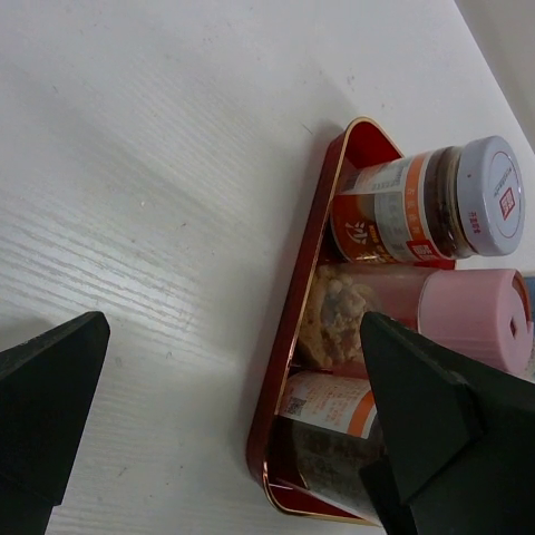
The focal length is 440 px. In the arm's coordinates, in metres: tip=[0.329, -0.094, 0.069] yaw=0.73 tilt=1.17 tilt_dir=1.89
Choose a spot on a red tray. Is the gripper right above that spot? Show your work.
Red tray: at (363, 145)
Where the gripper would land: (146, 323)
Gap right in the picture ≈ 0.153 m
Gap up in the picture ≈ 0.122 m
Picture right, in the arm's axes = (cos(yaw), sin(yaw)) = (cos(0.73), sin(0.73)) = (0.745, 0.667)
Picture up, in the arm's axes = (-sin(yaw), cos(yaw)) = (-0.667, 0.745)
Move = gap right × picture right + gap up × picture up = 0.153 × (0.745, 0.667) + 0.122 × (-0.667, 0.745) = (0.033, 0.193) m
Target = tip + move = (0.329, -0.094) + (0.033, 0.193) = (0.362, 0.099) m
Length of the move = √(0.033² + 0.193²) = 0.196 m
Lined up (within 0.02 m)? 0.196 ≥ 0.02, so no
